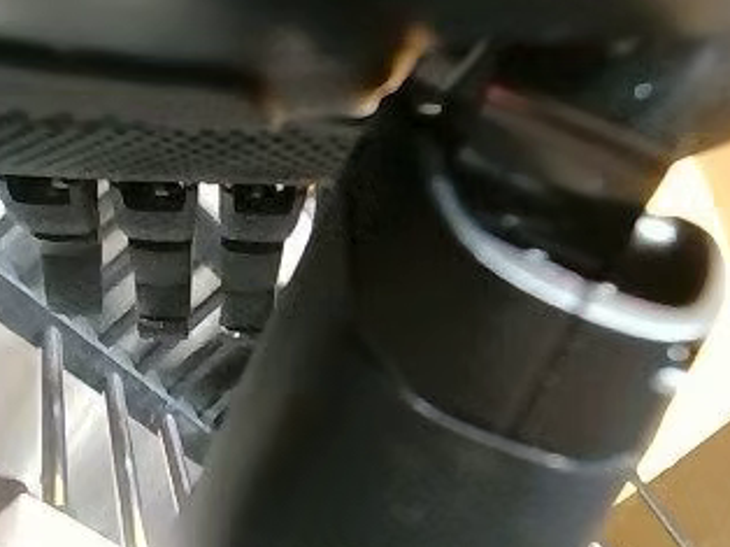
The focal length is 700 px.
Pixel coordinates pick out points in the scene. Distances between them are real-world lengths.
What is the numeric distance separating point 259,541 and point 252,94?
0.040 metres

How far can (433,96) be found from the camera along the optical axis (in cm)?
5.7

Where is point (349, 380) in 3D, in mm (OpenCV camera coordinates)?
(-1, 9, 57)

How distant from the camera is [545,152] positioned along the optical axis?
2.23 inches

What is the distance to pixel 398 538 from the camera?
0.197 feet

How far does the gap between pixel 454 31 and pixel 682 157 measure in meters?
0.022

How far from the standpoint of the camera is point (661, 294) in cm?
5.9

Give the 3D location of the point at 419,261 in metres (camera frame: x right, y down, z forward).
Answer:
(0.004, -0.001, 0.056)

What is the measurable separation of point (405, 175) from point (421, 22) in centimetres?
1.0

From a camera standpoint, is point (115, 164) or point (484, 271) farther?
point (115, 164)

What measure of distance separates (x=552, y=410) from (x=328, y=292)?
0.020 metres

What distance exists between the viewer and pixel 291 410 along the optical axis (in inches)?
2.40

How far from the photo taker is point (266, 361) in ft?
0.214

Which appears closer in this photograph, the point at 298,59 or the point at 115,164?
the point at 298,59

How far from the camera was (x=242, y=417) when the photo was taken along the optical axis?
0.220ft

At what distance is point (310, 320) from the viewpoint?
0.201 feet

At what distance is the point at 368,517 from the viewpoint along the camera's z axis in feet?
0.196

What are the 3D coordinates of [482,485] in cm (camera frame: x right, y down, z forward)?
(1.0, 1.8, 5.8)

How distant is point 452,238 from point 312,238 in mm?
15
